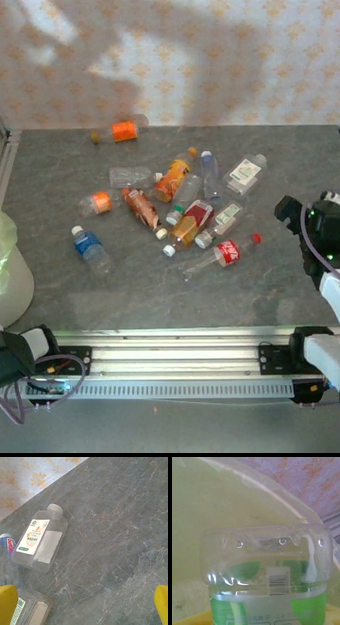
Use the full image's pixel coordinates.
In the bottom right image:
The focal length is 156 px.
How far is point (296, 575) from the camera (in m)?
0.060
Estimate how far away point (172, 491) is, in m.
0.114
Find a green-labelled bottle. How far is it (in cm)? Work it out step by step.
Location: (266, 564)
Edges: (207, 584), (327, 584)
Apparent size = 327 − 207 = 120 px
Physical size ≈ 5.0 cm
Depth = focal length × physical size ÷ apparent size = 156 × 5.0 ÷ 120 = 6.5 cm
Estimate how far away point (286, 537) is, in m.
0.063
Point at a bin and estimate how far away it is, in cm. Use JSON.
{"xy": [182, 516], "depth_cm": 13.8}
